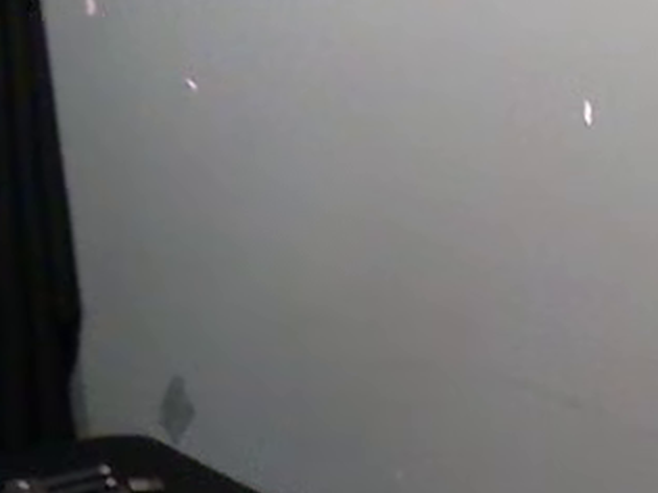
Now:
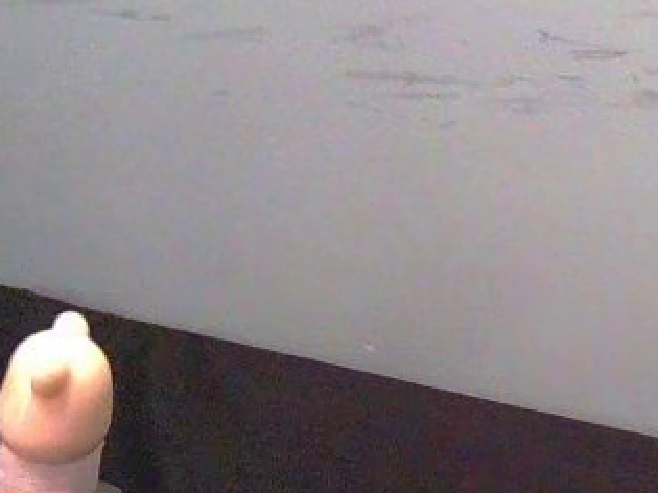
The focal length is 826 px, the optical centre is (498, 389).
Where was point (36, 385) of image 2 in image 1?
moved
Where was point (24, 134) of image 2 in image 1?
[467, 467]
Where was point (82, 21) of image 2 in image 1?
[536, 401]
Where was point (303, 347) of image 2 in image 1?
out of view
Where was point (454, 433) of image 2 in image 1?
out of view
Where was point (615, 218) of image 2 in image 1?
out of view
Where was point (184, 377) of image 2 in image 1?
out of view
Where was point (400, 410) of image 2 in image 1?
out of view
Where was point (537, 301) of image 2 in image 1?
out of view
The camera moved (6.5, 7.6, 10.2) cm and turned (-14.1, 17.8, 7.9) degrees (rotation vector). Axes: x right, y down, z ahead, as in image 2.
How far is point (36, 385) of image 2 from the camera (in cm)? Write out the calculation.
Same point in image 1: it moved, so can't triangulate
Depth by eye: about 12.9 cm
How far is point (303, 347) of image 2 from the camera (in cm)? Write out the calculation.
Same point in image 1: out of view, so can't triangulate
Depth by eye: about 48.3 cm
